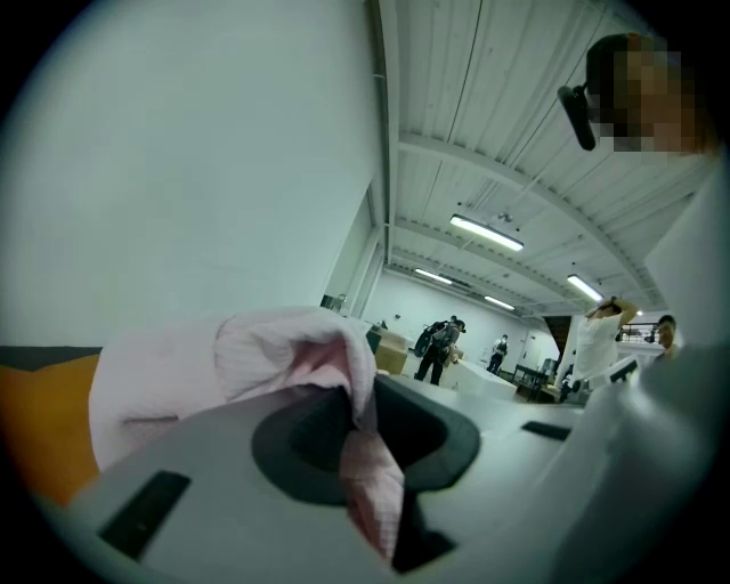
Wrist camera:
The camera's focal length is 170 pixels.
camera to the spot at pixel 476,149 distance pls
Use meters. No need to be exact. 1.3
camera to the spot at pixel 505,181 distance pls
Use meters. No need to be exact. 1.3
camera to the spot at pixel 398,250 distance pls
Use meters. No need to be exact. 4.2
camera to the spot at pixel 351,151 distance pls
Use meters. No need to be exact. 1.1
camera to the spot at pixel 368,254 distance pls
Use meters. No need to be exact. 3.2
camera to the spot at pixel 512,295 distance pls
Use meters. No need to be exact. 3.9
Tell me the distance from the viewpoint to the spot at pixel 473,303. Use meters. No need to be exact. 4.5
